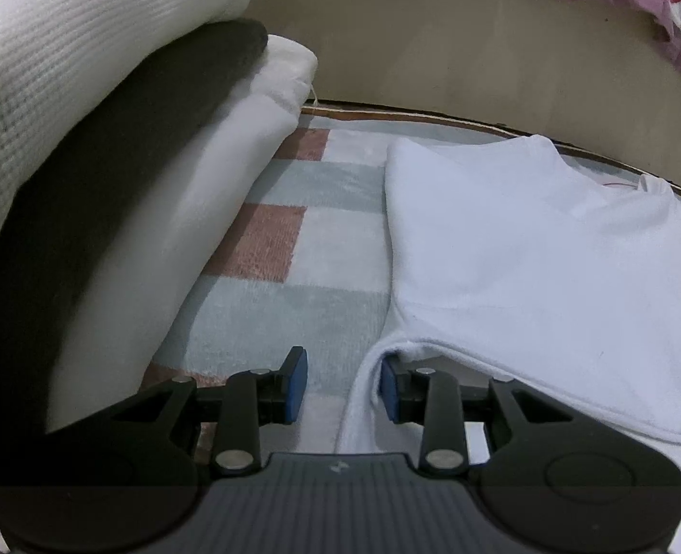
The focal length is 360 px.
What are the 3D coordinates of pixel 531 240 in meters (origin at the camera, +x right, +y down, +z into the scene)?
(0.121, -0.023, 0.203)

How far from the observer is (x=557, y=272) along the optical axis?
0.19m

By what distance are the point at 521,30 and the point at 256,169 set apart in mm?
321

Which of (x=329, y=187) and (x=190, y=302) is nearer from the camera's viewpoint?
(x=190, y=302)

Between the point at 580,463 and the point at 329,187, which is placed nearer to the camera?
the point at 580,463

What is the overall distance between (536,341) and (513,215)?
0.09 meters

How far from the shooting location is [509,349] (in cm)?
15.6

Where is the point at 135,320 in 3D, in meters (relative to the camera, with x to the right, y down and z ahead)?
(-0.089, 0.019, 0.137)

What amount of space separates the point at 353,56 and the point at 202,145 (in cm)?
25.5

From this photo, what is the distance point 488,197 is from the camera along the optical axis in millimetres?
224

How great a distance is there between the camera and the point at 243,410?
0.08 meters

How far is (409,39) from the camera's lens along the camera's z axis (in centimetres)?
32.2

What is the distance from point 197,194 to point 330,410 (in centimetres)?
12.7

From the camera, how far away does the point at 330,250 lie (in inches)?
8.24

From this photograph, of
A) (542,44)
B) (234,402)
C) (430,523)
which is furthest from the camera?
(542,44)

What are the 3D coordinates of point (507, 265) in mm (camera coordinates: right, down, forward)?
(96, -7, 190)

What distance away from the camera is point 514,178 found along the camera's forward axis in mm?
259

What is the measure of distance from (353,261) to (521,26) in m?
0.33

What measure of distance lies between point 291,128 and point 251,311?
169 millimetres

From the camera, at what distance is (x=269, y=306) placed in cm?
18.1

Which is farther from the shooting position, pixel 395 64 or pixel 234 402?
pixel 395 64

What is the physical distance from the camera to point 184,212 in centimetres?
16.7

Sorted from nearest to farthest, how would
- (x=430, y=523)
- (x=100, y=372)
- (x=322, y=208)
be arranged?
(x=430, y=523), (x=100, y=372), (x=322, y=208)
